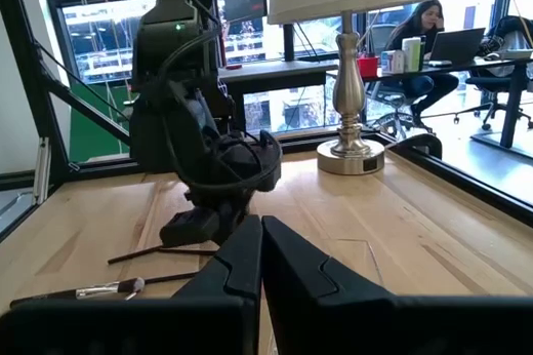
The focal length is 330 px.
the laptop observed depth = 2.57m
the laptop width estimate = 0.34m
